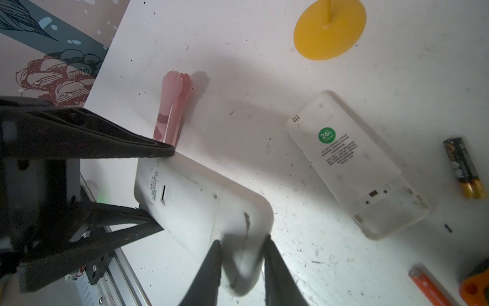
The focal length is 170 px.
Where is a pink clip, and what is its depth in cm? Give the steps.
Pixel: (173, 106)
Opposite edges: (160, 105), (184, 110)
Apparent size = √((184 − 160)² + (110 − 105)²) = 25 px
Actual size ≈ 3.5 cm
Depth = focal length × actual size ÷ apparent size = 170 × 3.5 ÷ 25 = 23.8 cm
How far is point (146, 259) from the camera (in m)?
0.269
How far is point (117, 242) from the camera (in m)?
0.120
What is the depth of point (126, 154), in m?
0.114
